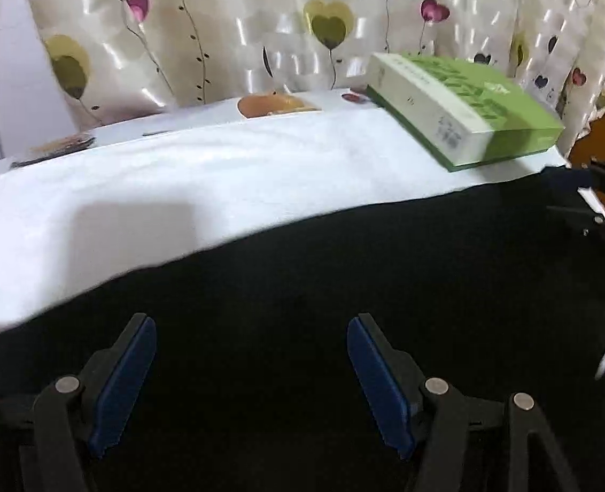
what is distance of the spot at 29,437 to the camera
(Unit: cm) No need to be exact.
5 cm
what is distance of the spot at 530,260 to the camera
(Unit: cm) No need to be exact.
21 cm
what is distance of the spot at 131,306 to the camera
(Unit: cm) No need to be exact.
15 cm
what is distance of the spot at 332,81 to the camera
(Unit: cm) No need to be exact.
43 cm
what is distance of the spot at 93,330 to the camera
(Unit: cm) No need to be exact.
13 cm
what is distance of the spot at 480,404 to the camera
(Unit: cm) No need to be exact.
7 cm
